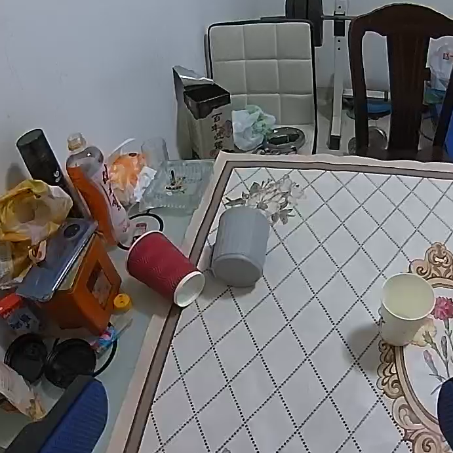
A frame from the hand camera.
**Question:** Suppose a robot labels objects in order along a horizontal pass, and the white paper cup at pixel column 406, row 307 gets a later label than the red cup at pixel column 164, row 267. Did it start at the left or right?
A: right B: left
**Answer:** B

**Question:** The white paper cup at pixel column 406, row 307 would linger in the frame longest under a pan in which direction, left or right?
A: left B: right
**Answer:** B

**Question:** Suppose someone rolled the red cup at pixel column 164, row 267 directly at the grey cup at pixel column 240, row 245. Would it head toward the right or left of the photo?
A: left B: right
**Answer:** B

